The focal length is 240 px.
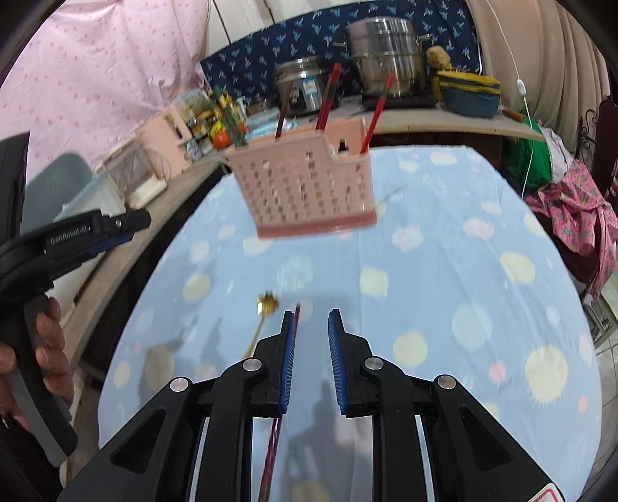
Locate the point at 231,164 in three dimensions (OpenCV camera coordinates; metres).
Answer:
(-0.106, -0.127, 0.291)

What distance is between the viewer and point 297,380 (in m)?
0.210

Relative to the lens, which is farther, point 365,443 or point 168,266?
point 168,266

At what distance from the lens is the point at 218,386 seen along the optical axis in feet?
0.209

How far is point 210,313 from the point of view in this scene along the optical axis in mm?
294

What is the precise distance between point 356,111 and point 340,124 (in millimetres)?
612

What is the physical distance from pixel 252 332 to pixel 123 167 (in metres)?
0.821

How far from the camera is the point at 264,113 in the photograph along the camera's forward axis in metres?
0.852

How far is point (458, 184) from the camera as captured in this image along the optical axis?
0.354 metres

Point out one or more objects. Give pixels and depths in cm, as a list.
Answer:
- dark red stick (276,425): 18.0 cm

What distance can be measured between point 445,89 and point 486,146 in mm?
239

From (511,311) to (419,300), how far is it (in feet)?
0.371

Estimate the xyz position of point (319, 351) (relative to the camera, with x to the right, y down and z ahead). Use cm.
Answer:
(0.9, 9.1, 22.6)

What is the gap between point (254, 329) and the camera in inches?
10.33

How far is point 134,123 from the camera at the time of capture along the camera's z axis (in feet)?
2.167

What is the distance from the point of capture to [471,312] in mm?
204

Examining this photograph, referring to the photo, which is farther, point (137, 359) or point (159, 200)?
point (159, 200)

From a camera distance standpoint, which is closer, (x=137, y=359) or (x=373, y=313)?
(x=373, y=313)
